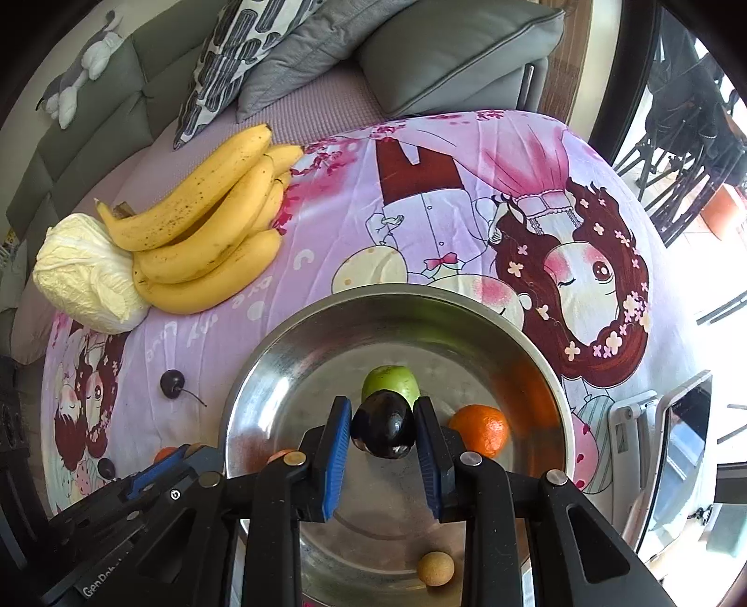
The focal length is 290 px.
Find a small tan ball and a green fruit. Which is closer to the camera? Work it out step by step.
Small tan ball: pixel (435, 568), depth ≈ 13.2 cm
Green fruit: pixel (391, 380), depth ≈ 16.5 cm
Depths: 13.2 < 16.5
Closer to the camera: small tan ball
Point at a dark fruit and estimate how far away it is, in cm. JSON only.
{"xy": [384, 431], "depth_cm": 10.8}
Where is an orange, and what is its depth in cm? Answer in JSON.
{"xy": [481, 428], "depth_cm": 14.8}
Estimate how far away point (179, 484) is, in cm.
9.6
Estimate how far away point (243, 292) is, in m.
0.247
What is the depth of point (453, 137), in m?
0.268
